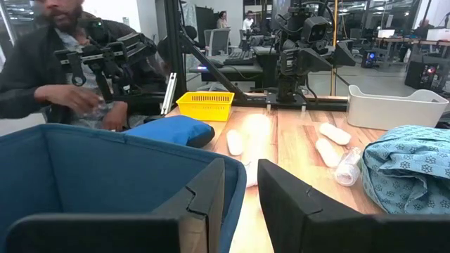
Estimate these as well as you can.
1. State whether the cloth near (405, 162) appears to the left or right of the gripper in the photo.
right
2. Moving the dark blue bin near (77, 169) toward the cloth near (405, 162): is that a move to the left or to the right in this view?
right
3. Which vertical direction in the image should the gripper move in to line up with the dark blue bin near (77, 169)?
down
